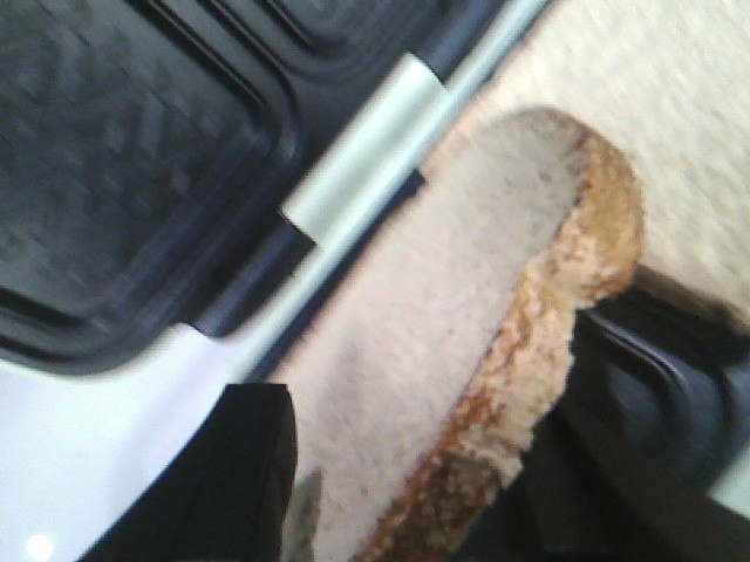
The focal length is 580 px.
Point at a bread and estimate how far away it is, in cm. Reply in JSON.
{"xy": [522, 231], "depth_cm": 11.4}
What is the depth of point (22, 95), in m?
0.16
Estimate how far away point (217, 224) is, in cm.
20.0
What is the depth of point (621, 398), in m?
0.14
